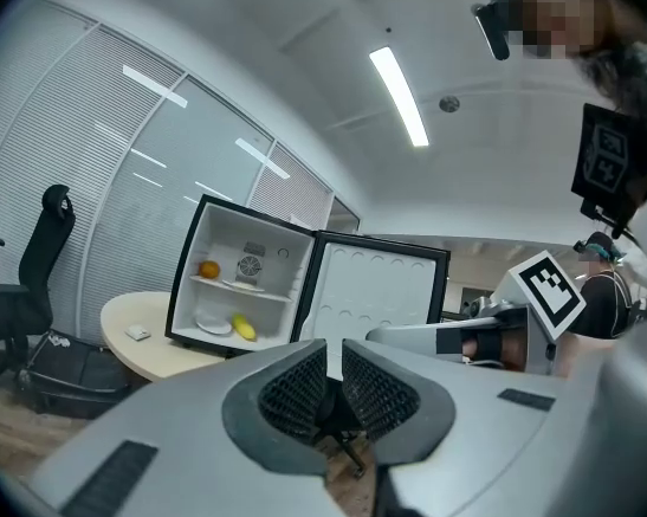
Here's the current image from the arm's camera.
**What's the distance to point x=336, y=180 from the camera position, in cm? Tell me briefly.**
Looks like 246 centimetres.

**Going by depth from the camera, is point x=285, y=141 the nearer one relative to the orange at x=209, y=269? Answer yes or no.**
No

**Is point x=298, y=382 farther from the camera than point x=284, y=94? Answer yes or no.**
No

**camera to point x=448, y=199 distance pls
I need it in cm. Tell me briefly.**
Somewhere near 225 centimetres.

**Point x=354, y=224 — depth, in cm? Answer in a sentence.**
That's 314 centimetres.

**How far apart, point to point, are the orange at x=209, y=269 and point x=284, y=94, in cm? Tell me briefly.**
Roughly 222 centimetres.

